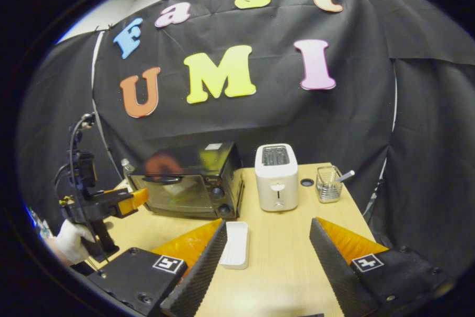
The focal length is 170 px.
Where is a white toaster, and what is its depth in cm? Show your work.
Pixel: (276, 176)
Edges: (256, 179), (298, 176)
Size in pixels = √((298 − 256)² + (179 − 176)²) = 42 px
True size ≈ 11.8 cm
Distance from the camera = focal length × true size ÷ size in pixels = 170 × 11.8 ÷ 42 = 47.8 cm
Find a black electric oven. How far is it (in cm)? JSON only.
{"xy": [189, 187], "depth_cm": 43.2}
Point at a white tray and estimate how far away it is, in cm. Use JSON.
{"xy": [234, 237], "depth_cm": 42.1}
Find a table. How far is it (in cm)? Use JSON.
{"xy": [286, 274], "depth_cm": 30.5}
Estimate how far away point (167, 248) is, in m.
0.081
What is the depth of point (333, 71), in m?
0.641
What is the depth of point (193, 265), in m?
0.068
